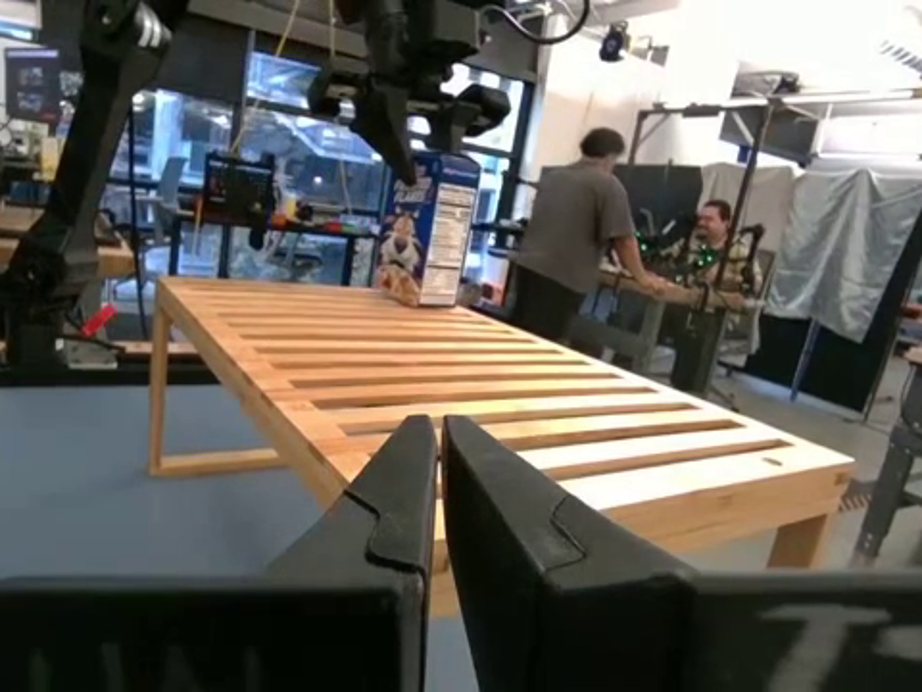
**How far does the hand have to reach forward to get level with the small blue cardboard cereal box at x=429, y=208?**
That'd be 40.9 centimeters.

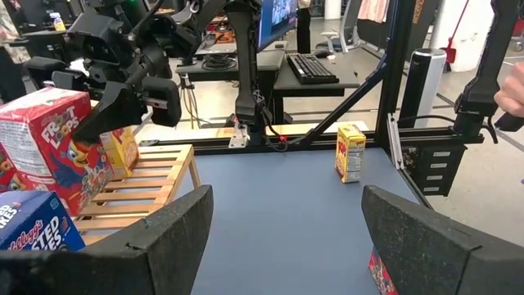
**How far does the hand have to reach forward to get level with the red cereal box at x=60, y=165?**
That'd be 14.1 centimeters.

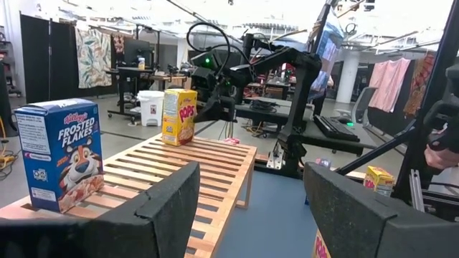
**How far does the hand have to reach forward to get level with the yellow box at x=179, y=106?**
That'd be 39.2 centimeters.

